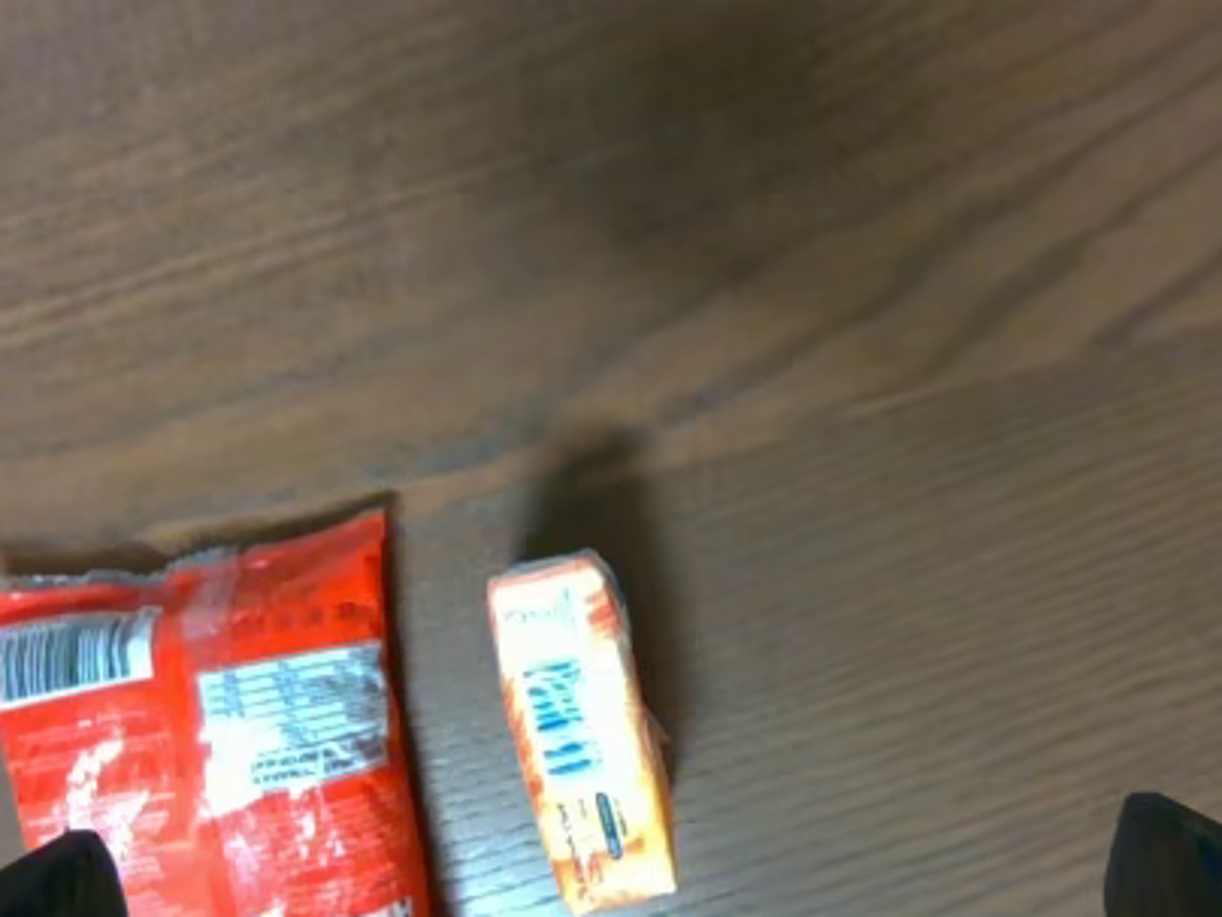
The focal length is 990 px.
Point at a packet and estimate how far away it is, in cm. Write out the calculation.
Location: (576, 709)
Edges: (539, 564), (629, 903)
Size in pixels = sqrt((629 - 539)^2 + (903 - 564)^2) = 351 px
Actual size: about 7.6 cm
Distance = focal length * actual size / size in pixels = 990 * 7.6 / 351 = 21.4 cm
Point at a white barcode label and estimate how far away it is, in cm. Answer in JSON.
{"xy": [65, 655], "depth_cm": 23.5}
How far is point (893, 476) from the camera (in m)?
0.257
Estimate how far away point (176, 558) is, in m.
0.263
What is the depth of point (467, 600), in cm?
26.1
